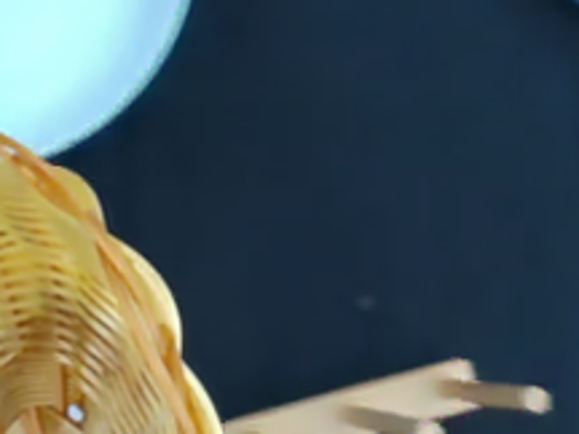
Is the distance from the camera to the point at (76, 344) greater than the distance to the rack @ (384, 429)?
no
Is the distance from the camera to the point at (49, 274) greater than the distance to the point at (247, 405)?
no
camera to the point at (253, 354) distance pls
51.6 centimeters from the camera.
